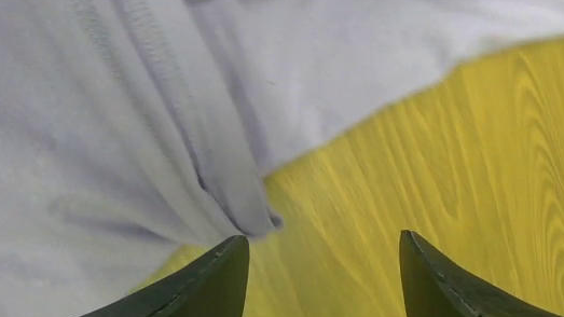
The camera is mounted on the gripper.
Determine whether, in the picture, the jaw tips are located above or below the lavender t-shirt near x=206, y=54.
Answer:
below
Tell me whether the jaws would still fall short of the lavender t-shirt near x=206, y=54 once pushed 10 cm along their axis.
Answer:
no
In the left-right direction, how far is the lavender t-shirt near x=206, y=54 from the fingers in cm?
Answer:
5.3 cm left
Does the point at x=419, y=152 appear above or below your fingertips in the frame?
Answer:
above
